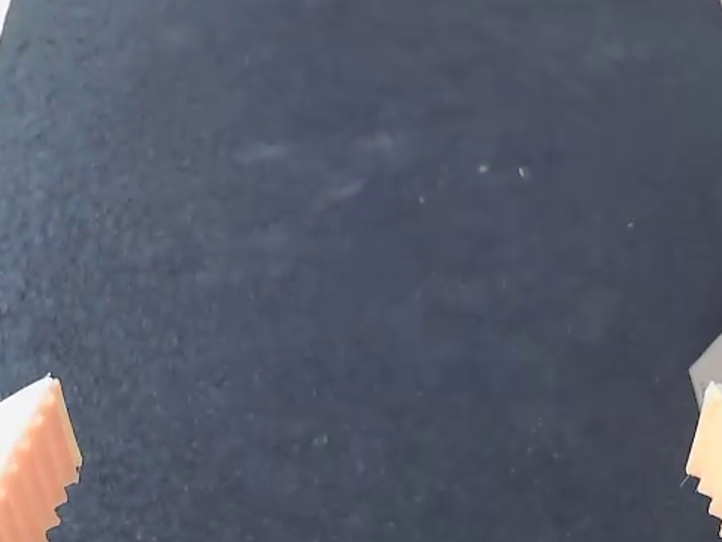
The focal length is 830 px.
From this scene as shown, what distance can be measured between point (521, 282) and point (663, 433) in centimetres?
9.9

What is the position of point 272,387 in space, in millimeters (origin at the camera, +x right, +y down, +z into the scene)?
(-40, 52, 364)

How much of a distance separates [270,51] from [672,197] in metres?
0.23

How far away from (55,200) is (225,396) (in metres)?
0.15

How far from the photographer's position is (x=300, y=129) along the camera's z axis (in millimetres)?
424

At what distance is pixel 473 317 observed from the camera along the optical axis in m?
0.38

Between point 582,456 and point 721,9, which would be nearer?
point 582,456

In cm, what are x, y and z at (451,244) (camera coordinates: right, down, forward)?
(4.3, -1.3, 39.3)

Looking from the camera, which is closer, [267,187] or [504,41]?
[267,187]

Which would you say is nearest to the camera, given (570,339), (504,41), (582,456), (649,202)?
(582,456)

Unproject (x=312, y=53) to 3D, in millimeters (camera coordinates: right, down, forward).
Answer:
(-28, -122, 448)

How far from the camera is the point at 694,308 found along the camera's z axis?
374mm

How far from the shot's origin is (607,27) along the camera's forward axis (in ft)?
1.49

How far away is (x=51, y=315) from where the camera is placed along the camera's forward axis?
0.38 metres

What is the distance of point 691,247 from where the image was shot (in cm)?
38.8

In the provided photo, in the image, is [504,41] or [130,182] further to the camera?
[504,41]

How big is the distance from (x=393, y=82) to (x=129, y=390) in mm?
213

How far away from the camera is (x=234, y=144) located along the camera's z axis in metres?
0.42

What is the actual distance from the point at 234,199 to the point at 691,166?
0.24 metres

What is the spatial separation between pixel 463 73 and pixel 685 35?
0.15 m

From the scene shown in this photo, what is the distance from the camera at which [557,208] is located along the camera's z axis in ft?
1.31

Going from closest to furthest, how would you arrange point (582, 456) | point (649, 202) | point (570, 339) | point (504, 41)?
point (582, 456), point (570, 339), point (649, 202), point (504, 41)

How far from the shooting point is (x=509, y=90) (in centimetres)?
43.3
